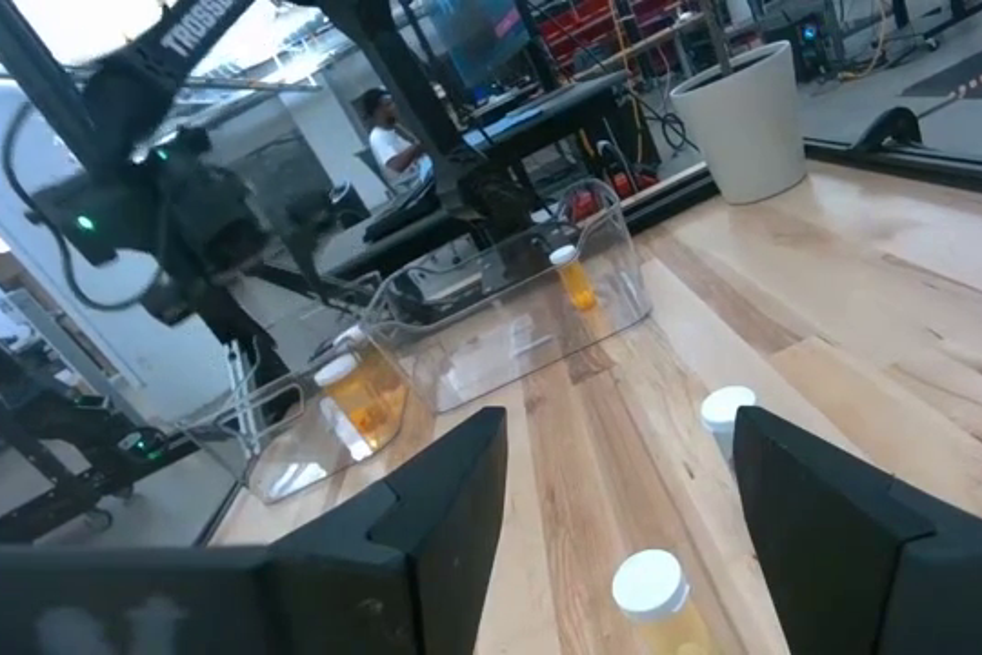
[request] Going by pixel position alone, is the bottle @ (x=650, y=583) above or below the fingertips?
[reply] below
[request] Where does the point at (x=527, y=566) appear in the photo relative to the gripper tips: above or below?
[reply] below
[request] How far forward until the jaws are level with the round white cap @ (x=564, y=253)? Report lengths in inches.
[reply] 17
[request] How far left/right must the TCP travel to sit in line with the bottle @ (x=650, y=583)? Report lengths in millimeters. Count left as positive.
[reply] -23
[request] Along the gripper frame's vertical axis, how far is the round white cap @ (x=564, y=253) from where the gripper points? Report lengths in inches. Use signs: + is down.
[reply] 3
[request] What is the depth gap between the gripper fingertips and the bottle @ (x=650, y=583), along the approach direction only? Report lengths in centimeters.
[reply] 8
